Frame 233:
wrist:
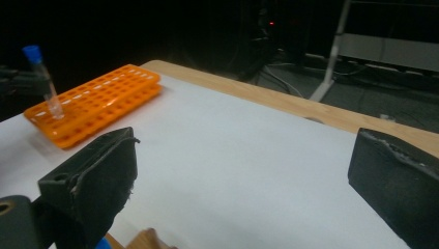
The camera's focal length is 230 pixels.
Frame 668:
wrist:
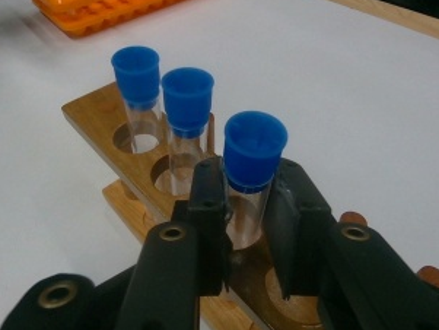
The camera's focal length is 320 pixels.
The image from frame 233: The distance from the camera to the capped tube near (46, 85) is 323 mm.
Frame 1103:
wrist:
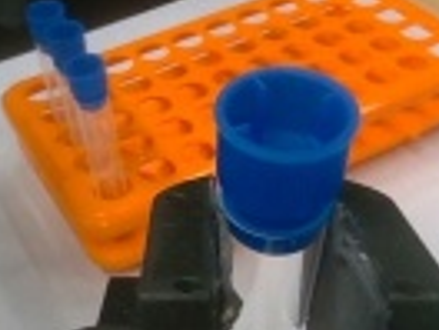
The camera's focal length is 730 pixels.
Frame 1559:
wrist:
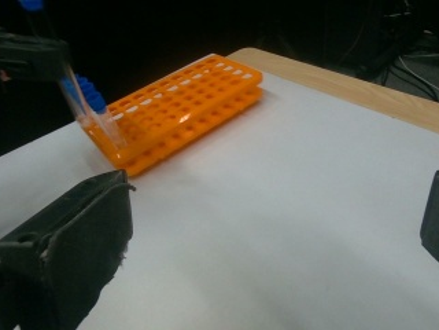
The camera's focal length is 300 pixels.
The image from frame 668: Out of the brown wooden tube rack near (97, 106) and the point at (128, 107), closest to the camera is the point at (128, 107).
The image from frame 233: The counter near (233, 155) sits 365 mm from the camera.
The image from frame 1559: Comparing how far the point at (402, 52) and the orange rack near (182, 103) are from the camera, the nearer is the orange rack near (182, 103).
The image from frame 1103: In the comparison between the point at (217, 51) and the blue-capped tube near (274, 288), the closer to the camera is the blue-capped tube near (274, 288).
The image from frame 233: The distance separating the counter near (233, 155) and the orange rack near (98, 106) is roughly 267 mm.
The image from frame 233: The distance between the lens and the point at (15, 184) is 347 mm.
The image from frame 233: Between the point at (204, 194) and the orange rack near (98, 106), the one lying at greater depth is the orange rack near (98, 106).
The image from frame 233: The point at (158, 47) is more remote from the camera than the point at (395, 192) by 1500 mm.
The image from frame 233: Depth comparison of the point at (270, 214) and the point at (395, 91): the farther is the point at (395, 91).
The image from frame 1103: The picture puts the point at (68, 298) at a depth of 342 mm.
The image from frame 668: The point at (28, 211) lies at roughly 218 mm from the camera.
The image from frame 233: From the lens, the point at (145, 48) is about 1452 mm away.
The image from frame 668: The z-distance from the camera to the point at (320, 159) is 244 mm.
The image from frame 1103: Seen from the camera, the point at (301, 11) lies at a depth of 441 mm.
